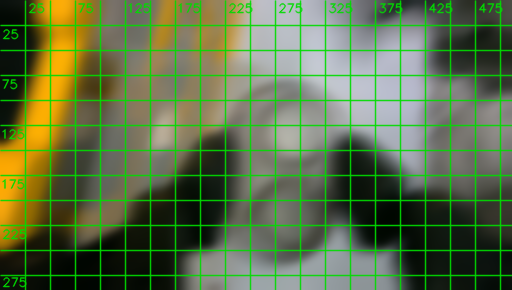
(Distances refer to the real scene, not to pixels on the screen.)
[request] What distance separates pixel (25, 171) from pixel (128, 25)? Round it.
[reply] I'd say 11 cm.
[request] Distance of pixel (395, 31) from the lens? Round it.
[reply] Around 45 cm.
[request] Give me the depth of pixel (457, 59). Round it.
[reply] I'd estimate 54 cm.
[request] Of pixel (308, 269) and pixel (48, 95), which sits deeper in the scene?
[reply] Pixel (308, 269) sits farther back.
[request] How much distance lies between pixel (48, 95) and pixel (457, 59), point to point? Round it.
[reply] Just about 69 cm.
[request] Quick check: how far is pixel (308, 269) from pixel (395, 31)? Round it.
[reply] Just about 42 cm.
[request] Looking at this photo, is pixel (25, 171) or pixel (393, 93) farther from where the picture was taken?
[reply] The farther one is pixel (393, 93).
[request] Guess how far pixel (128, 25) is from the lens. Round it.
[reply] Roughly 17 cm from the viewpoint.
